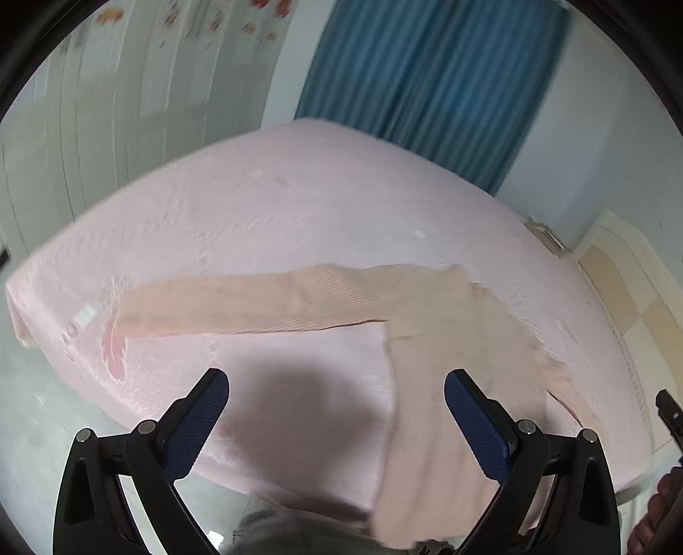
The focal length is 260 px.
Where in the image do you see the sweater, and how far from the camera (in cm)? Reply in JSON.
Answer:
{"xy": [436, 384], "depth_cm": 32.9}

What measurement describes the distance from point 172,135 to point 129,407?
65.83 inches

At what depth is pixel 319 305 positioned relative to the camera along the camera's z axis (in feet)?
1.219

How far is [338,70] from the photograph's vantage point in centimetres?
159.3

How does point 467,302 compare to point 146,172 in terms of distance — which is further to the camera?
point 146,172

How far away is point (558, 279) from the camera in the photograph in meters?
0.905

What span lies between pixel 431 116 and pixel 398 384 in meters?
2.170

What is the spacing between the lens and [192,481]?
17.4 centimetres

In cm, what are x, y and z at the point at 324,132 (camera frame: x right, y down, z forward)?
(-7.0, -85.4, 117.9)

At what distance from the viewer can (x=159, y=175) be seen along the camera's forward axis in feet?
1.713

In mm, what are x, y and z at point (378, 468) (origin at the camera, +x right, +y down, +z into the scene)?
(44, 184, 238)

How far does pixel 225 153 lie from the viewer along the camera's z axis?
2.274 feet

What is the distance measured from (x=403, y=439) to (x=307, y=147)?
3.299 ft

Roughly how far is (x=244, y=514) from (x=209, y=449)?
0.243ft

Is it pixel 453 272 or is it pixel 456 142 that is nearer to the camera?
pixel 453 272

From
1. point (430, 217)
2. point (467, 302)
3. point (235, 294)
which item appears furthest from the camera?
point (430, 217)

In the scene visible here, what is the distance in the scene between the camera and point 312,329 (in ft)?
1.124

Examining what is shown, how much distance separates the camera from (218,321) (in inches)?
12.10
